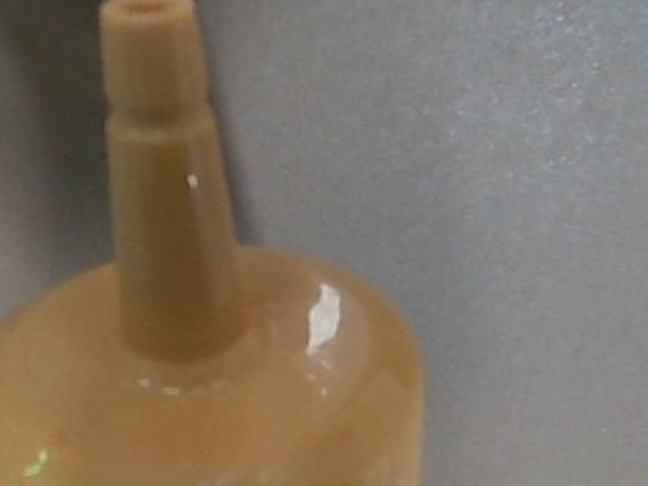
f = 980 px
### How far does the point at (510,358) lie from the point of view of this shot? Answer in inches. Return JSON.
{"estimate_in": 12.6}

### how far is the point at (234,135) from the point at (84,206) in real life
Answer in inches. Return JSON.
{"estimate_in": 2.0}

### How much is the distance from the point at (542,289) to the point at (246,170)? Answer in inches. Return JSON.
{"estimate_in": 3.9}

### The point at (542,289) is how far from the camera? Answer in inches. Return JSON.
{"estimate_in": 12.0}

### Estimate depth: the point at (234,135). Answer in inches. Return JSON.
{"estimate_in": 10.8}

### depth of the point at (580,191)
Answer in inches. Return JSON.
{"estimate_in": 11.2}

